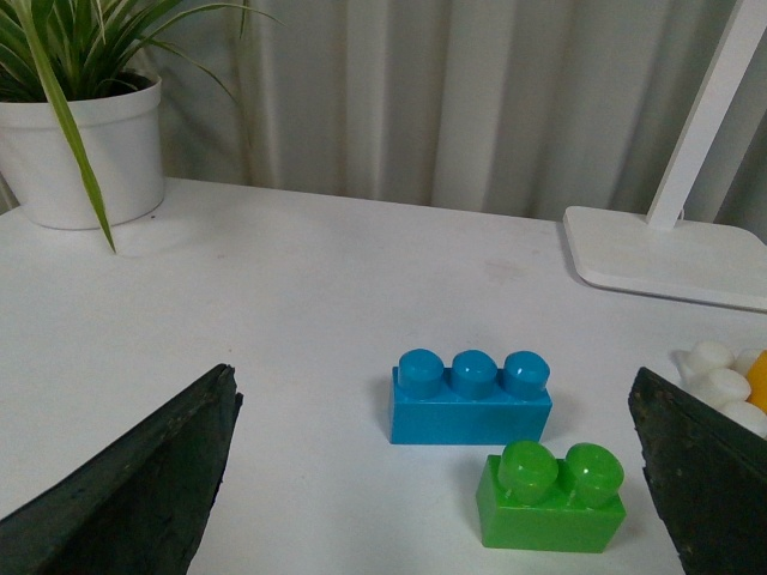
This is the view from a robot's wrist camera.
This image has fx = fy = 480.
Tell me whether the yellow block or the blue brick at pixel (472, 401) is closer to the end effector's fingertips. Answer in a sentence. Between the yellow block and the blue brick at pixel (472, 401), the closer to the fingers is the blue brick.
